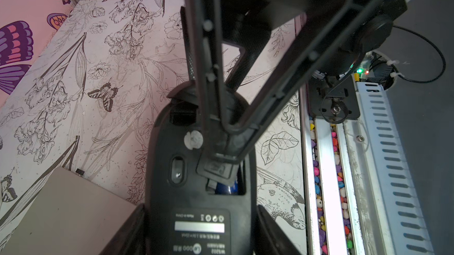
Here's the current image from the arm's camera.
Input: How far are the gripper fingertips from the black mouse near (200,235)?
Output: The fingertips are 1.8 centimetres from the black mouse near (200,235).
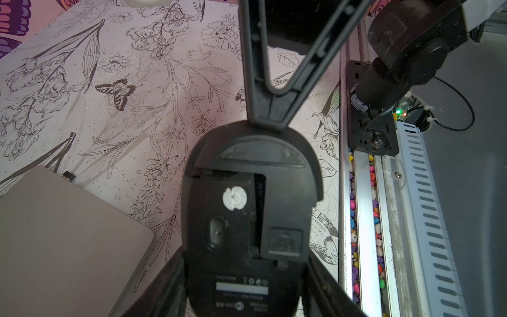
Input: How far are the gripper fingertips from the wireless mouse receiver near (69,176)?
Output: The fingertips are 29.1 centimetres from the wireless mouse receiver near (69,176).
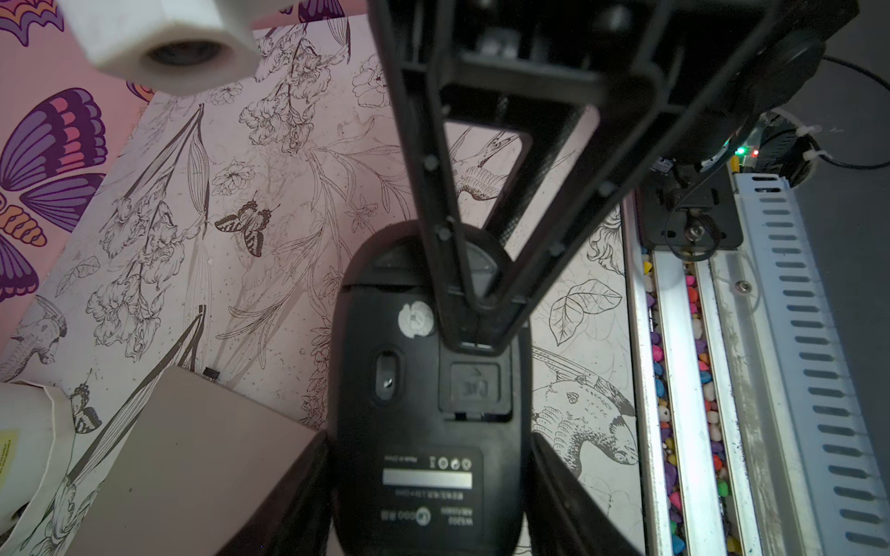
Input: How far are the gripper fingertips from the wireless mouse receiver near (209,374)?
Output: The fingertips are 30.9 centimetres from the wireless mouse receiver near (209,374).
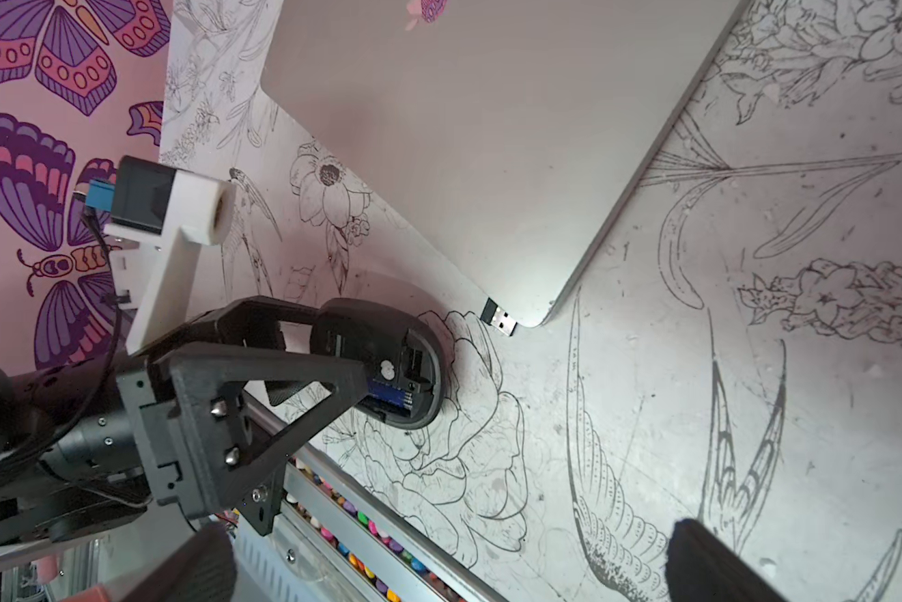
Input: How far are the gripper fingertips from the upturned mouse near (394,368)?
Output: The fingertips are 15.7 centimetres from the upturned mouse near (394,368).
